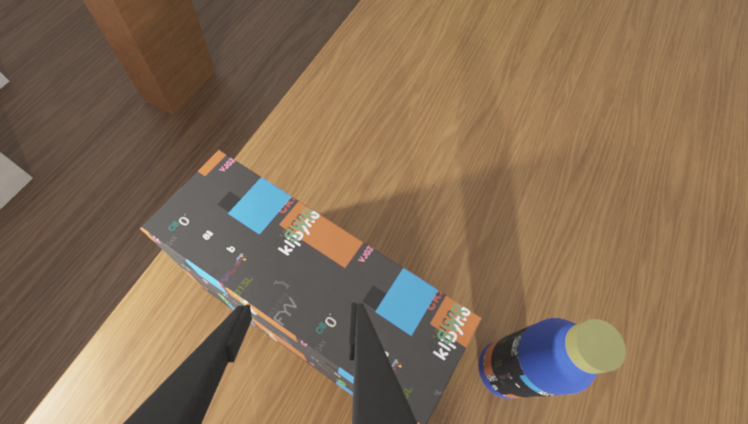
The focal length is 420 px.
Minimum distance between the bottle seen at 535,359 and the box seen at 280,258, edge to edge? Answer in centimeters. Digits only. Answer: 4
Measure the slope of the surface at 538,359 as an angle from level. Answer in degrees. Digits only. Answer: 68
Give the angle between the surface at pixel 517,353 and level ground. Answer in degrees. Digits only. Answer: 90
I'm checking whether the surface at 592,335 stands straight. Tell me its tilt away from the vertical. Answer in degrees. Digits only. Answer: 90
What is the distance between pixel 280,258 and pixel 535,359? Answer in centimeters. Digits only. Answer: 18
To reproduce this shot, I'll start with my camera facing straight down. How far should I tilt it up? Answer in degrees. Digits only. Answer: 26
